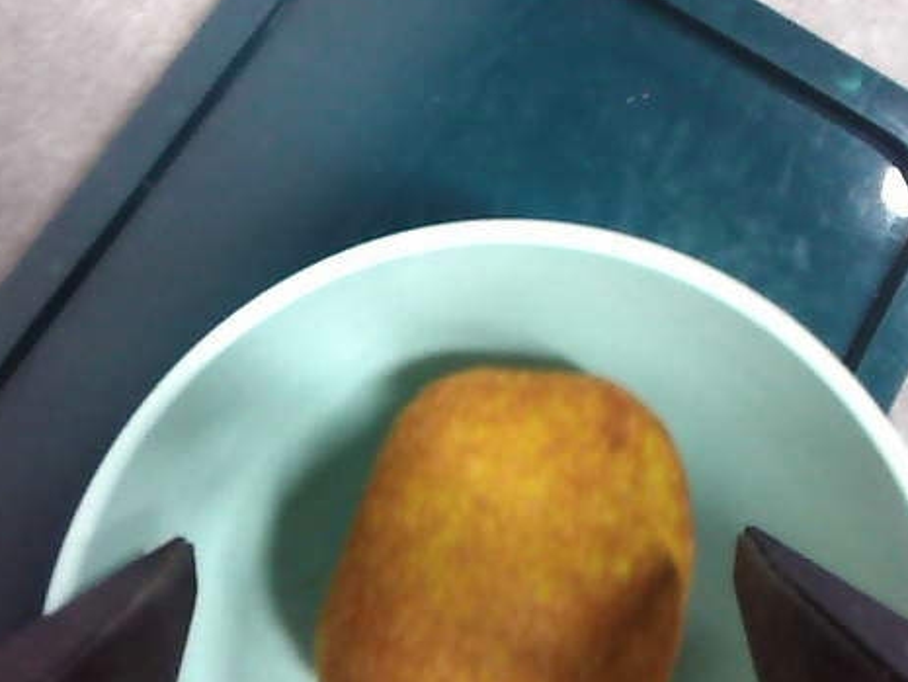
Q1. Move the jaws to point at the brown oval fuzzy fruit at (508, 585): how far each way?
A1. 0.4 centimetres to the right / 0.4 centimetres down

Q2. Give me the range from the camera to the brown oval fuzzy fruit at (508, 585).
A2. Roughly 12.4 centimetres

